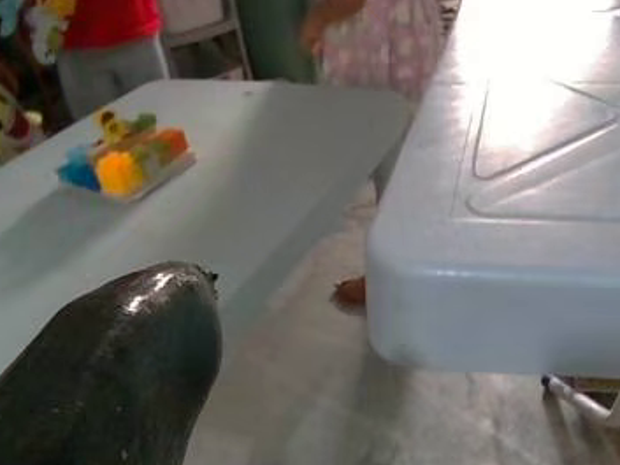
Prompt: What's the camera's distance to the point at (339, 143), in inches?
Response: around 38.2 in

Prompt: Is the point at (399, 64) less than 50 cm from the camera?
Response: no

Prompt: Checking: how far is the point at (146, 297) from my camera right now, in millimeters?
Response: around 87 mm

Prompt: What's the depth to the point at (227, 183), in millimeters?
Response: around 912 mm

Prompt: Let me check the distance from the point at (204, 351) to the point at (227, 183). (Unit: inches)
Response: around 32.3 in

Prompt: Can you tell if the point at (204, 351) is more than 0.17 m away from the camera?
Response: no

